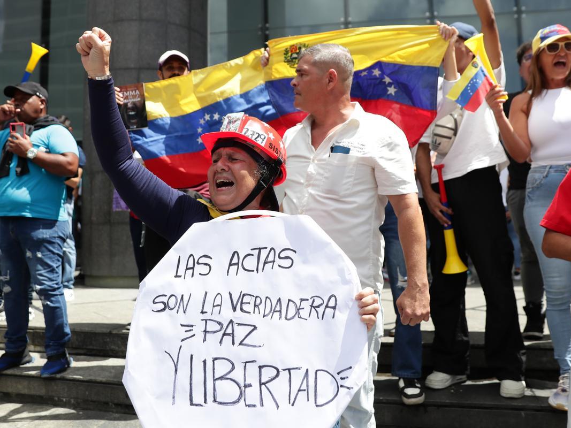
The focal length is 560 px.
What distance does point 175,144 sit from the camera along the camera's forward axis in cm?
385

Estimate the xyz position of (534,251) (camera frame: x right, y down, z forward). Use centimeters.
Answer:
(179, 27, 405)

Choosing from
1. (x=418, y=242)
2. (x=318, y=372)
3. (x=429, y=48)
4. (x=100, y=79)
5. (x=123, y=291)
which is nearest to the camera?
(x=318, y=372)

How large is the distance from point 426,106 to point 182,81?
5.81 ft

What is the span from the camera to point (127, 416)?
360 centimetres

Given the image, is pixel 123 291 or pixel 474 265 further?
pixel 123 291

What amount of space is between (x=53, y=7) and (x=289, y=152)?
929 cm

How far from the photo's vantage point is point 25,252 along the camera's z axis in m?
3.76

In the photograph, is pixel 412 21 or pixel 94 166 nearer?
pixel 94 166

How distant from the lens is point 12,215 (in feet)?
12.2

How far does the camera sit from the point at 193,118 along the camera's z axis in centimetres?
394

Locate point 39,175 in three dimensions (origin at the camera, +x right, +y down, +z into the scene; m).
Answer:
(-1.68, -0.26, 3.85)

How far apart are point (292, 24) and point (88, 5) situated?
3.82 meters

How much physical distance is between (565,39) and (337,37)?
4.36ft

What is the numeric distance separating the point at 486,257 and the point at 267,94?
1.73 meters

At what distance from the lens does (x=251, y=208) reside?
77.3 inches

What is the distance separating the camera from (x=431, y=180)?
3.42m

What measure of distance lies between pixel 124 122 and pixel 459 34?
7.39 ft

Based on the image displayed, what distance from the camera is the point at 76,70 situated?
974cm

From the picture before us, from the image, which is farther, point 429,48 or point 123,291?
point 123,291

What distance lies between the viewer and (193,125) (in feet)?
12.9

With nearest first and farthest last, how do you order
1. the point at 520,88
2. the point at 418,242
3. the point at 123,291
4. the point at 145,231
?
1. the point at 418,242
2. the point at 145,231
3. the point at 123,291
4. the point at 520,88

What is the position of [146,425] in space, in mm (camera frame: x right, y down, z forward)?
(-355, 540, 1439)
